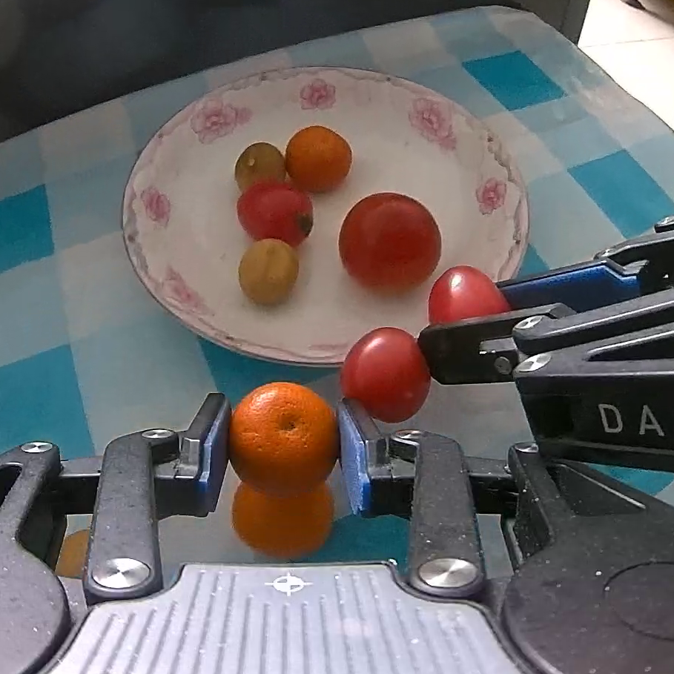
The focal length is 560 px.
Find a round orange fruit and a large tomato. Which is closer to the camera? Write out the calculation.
Round orange fruit: at (282, 437), depth ≈ 13.4 cm
Large tomato: at (385, 371), depth ≈ 15.7 cm
Depths: 13.4 < 15.7
Closer: round orange fruit
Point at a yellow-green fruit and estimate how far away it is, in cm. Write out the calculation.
Location: (271, 260)
Endpoints: (268, 239), (268, 305)
Size in pixels = 305 - 239 = 66 px
Physical size ≈ 2.7 cm
Depth = focal length * physical size / size in pixels = 560 * 2.7 / 66 = 22.9 cm
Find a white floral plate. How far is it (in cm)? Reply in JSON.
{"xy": [414, 143], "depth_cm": 28.4}
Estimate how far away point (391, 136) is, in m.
0.29
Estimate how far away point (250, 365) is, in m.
0.23
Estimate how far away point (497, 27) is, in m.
0.37
